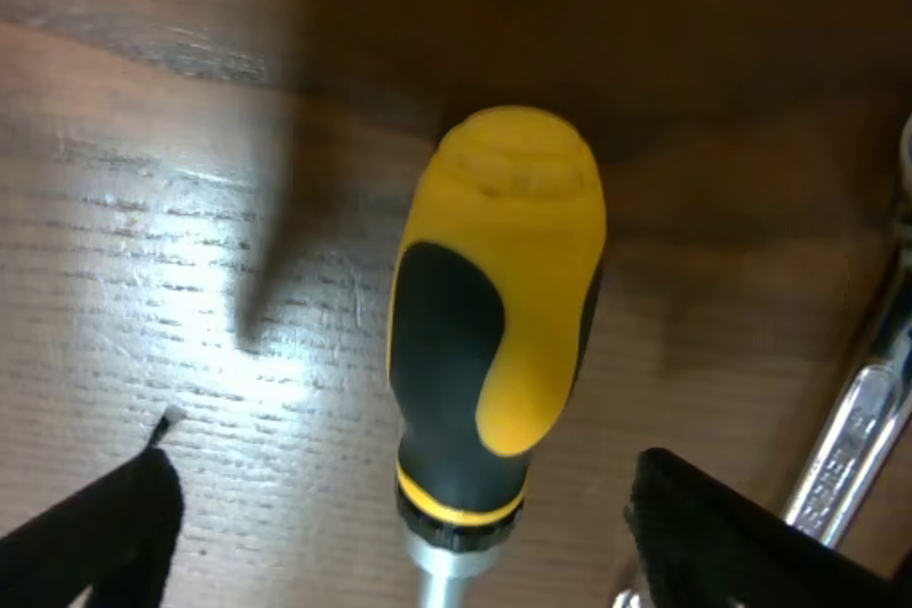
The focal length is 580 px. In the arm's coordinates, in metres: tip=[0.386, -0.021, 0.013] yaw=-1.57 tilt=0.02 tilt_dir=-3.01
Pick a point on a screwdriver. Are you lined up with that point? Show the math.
Screwdriver: pixel (497, 280)
Where the gripper would land: (400, 473)
Error right in the image ≈ 0.012 m
Error up in the image ≈ 0.042 m
Image right, in the arm's axes = (cos(yaw), sin(yaw)) = (cos(-1.57), sin(-1.57)) = (0.001, -1.000)
Image up, in the arm's axes = (-sin(yaw), cos(yaw)) = (1.000, 0.001)
Move = error right × image right + error up × image up = 0.012 × (0.001, -1.000) + 0.042 × (1.000, 0.001) = (0.042, -0.012) m
Target = tip + move = (0.386, -0.021) + (0.042, -0.012) = (0.428, -0.033) m
Length of the move = √(0.042² + (-0.012)²) = 0.044 m
Lined up (within 0.02 m)? 0.044 ≥ 0.02, so no
